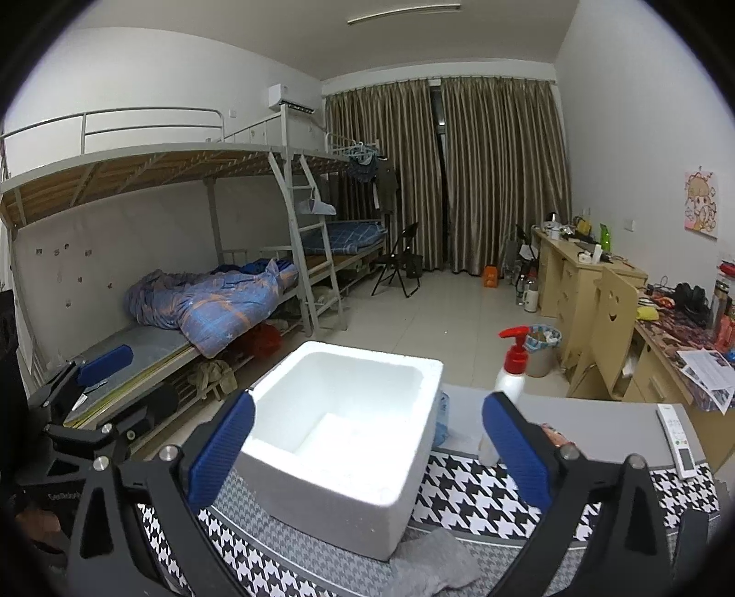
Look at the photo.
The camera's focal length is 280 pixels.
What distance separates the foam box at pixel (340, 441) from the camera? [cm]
It's roughly 34 centimetres from the lens.
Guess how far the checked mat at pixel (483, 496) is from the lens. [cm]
The camera is 27 centimetres from the checked mat at pixel (483, 496).
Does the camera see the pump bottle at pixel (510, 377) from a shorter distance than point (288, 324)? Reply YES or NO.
YES.
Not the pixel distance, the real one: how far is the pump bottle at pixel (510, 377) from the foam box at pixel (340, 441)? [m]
~0.23 metres
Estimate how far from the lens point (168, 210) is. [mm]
Approximately 1762 millimetres.
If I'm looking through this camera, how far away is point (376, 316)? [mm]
Around 2537 millimetres.
